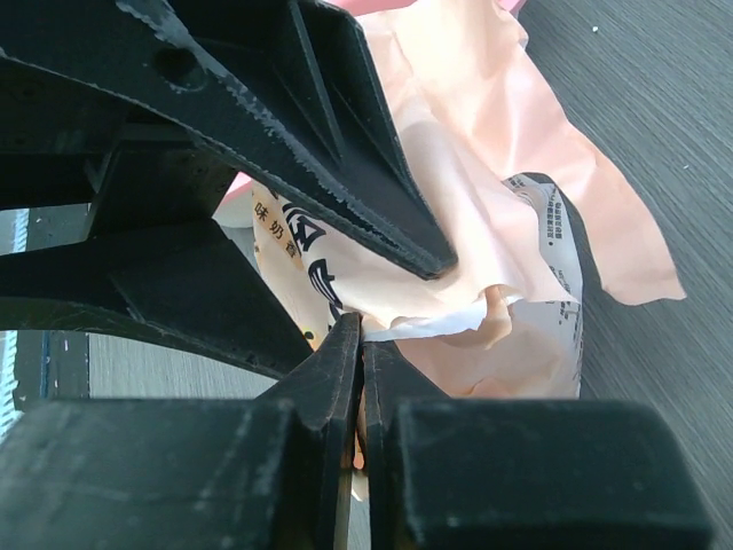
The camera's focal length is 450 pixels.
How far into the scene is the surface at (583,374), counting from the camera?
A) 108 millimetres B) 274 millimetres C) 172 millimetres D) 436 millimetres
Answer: B
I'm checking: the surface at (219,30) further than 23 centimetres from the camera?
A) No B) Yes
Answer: A
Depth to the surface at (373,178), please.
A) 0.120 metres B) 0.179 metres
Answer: A
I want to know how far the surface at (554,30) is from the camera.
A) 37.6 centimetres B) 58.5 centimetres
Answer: A
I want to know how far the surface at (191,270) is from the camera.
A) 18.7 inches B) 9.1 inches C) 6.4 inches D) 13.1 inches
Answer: C
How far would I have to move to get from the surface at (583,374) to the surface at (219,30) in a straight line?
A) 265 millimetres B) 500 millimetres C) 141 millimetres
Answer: A
